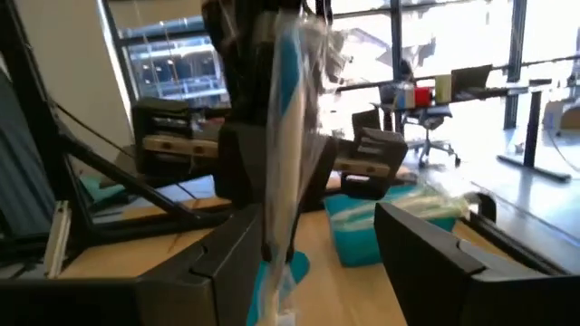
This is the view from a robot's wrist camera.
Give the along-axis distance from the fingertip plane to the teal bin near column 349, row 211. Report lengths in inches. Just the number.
13.6
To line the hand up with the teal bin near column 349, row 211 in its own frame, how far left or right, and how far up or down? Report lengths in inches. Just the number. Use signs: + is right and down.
[+3.1, +7.8]
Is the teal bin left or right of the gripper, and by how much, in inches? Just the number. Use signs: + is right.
+3.1
